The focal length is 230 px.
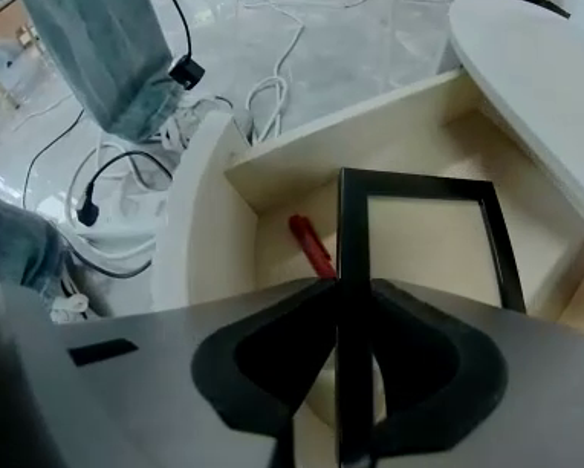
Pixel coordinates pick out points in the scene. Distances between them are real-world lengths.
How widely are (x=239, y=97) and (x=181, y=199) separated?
1.165 feet

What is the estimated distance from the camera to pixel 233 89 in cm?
39.6

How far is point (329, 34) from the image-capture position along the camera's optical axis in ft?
1.369

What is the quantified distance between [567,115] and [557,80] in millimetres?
50

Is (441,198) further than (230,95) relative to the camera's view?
No

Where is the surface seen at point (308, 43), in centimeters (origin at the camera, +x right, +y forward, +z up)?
(1.4, 41.3, 41.9)

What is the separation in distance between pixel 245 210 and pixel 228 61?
1.488 ft

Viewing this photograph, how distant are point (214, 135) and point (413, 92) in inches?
5.42

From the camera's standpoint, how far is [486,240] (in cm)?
11.9

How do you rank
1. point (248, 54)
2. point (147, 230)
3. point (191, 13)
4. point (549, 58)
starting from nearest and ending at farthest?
point (549, 58) → point (147, 230) → point (248, 54) → point (191, 13)

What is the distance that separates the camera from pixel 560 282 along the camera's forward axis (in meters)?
0.124

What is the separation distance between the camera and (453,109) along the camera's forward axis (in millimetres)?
163

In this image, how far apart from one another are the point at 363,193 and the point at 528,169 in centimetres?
19.5

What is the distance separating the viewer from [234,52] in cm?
44.3

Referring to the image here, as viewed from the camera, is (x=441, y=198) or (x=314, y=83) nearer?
(x=441, y=198)

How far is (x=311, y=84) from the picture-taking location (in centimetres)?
36.5

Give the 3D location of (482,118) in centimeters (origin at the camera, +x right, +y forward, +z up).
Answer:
(20.4, 17.6, 11.6)

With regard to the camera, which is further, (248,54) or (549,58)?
(248,54)

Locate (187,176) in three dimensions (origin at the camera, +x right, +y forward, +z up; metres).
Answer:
(-0.055, 0.118, 0.027)

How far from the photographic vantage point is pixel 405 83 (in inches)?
13.04

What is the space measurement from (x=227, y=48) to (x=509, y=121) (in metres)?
0.609

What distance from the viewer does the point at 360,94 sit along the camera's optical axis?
339 millimetres

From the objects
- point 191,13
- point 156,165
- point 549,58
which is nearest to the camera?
point 549,58
